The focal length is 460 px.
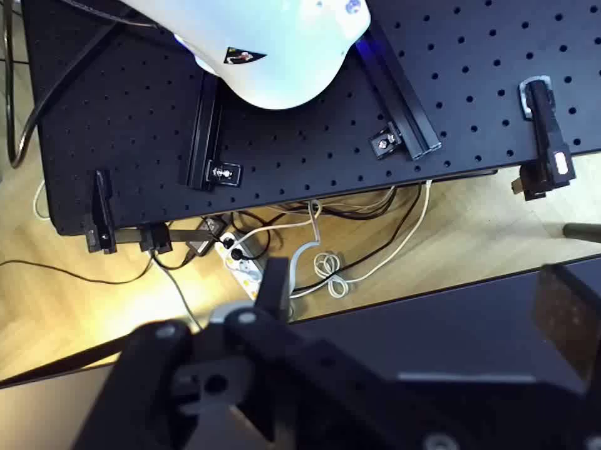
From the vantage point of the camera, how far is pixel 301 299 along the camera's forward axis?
1.390 meters

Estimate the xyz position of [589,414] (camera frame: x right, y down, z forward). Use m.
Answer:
(0.048, 0.032, 0.073)

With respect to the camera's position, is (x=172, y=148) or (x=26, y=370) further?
(x=26, y=370)

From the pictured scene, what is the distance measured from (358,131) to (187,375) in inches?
17.08

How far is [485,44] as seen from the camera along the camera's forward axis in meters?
0.455

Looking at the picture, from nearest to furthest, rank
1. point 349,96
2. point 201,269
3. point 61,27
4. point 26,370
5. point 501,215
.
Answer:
point 349,96, point 61,27, point 501,215, point 201,269, point 26,370

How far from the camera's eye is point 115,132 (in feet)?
2.037

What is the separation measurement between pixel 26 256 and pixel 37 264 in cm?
6.1

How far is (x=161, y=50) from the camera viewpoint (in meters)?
0.597

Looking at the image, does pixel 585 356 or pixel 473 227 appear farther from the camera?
pixel 473 227

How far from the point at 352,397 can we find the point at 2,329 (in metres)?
2.199

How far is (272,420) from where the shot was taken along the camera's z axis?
101mm

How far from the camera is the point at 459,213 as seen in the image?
4.047 feet

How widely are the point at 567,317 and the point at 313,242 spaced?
1.241m

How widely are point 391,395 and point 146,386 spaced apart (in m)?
0.047

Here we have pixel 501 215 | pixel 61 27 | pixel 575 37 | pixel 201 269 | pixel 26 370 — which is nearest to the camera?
pixel 575 37

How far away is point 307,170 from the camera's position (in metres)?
0.529

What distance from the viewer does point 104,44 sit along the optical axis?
62.2 centimetres

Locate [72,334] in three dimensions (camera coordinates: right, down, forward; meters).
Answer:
(-0.855, 0.411, 1.781)

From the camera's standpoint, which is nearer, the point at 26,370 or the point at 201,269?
the point at 201,269

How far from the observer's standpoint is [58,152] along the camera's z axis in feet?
2.133

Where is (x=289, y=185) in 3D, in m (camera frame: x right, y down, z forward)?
(-0.012, -0.046, 0.536)

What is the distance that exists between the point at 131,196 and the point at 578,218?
1.066 meters
